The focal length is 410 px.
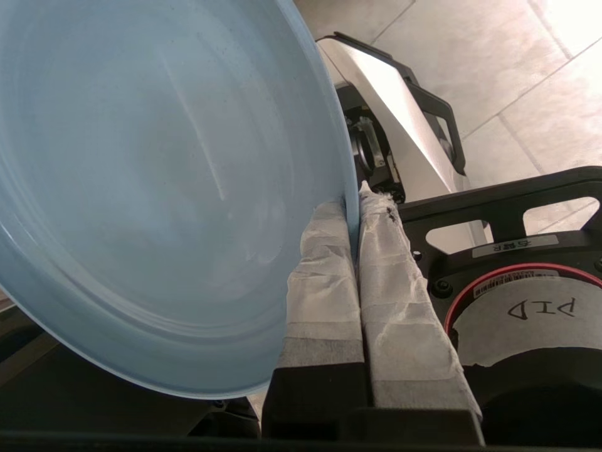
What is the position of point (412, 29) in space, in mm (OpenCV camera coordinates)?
(267, -470, 953)

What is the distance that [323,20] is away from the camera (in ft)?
3.310

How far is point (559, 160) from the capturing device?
0.980 metres

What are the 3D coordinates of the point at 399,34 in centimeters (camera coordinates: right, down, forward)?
(23.8, -46.4, 96.8)

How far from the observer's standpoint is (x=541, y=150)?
98.3 centimetres

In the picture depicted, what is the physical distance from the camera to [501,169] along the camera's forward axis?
103.5 cm

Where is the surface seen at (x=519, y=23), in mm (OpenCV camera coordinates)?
(489, -453, 878)

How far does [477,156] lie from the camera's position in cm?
104.0

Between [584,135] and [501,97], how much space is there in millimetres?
218

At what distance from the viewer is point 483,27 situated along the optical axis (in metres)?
0.904

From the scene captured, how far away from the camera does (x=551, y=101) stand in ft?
3.040

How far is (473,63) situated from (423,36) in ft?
0.444

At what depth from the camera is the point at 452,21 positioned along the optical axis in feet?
3.015

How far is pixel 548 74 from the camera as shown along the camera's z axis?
90.4cm
